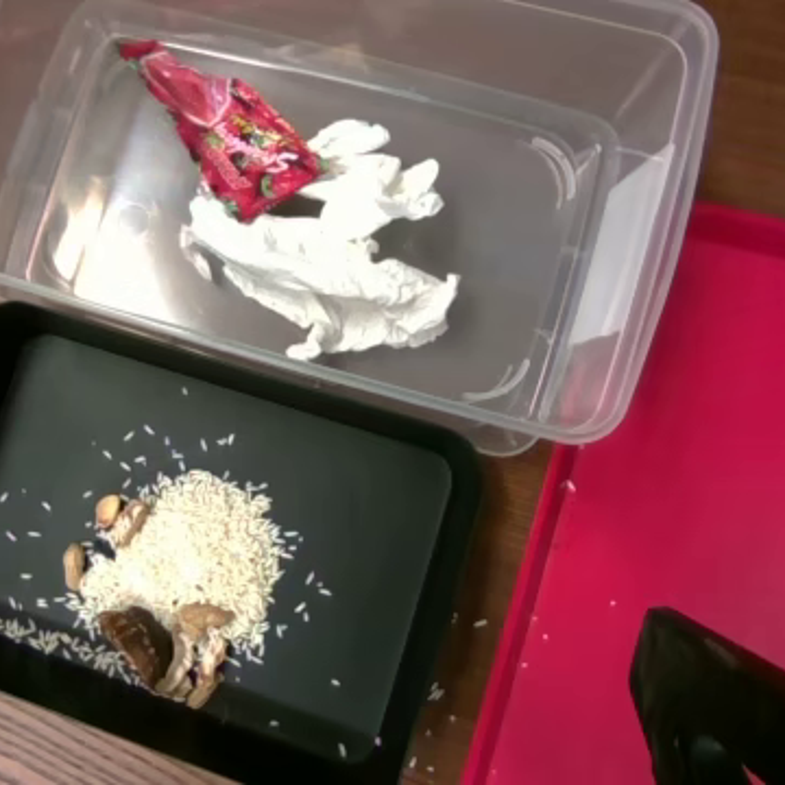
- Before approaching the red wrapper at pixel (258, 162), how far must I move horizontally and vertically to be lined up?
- left by 1.9 cm / up by 1.9 cm
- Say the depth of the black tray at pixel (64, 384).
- approx. 39.3 cm
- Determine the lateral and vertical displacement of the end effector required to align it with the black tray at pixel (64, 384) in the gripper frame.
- left by 12.8 cm / down by 9.6 cm
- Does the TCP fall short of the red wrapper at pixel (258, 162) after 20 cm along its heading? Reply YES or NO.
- YES
